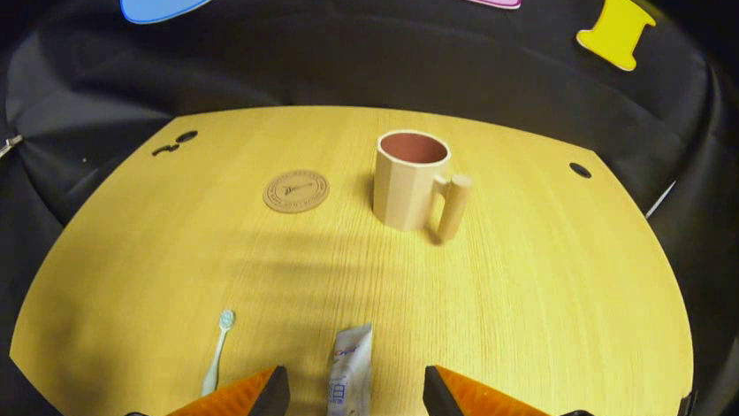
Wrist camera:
For this image, is the camera closer to the spot at pixel 160,312 or not, when compared with the spot at pixel 294,116? Yes or no?

yes

For this image, is the camera closer to the spot at pixel 217,317 or not, when compared with the spot at pixel 224,157? Yes or no?

yes

For this image, is the camera closer to the spot at pixel 485,115 or not, when compared with the spot at pixel 301,194? Yes or no?

no

Tell me how far into the scene the spot at pixel 160,183 sits, measured from the camera. Answer in a sentence.

The camera is separated from the spot at pixel 160,183 by 15.8 inches.

Estimate how far the spot at pixel 160,312 lies from the spot at pixel 301,194 in the physical scene. Answer in a sentence.

The actual distance between the spot at pixel 301,194 and the spot at pixel 160,312 is close to 9.5 inches.

